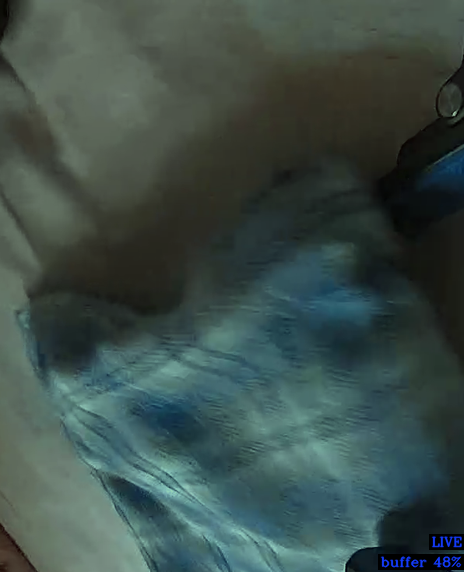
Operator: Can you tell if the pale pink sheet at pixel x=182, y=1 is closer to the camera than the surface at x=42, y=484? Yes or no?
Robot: yes
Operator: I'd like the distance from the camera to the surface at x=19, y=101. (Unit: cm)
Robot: 18.6 centimeters
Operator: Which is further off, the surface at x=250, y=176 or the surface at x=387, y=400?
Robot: the surface at x=250, y=176
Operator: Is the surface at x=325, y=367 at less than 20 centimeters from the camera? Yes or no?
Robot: yes
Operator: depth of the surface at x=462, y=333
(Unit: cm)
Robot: 11.5 centimeters
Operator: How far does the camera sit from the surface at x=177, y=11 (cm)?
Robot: 12.6 centimeters
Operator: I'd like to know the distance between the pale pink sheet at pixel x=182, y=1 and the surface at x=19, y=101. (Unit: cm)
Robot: 9.9 centimeters
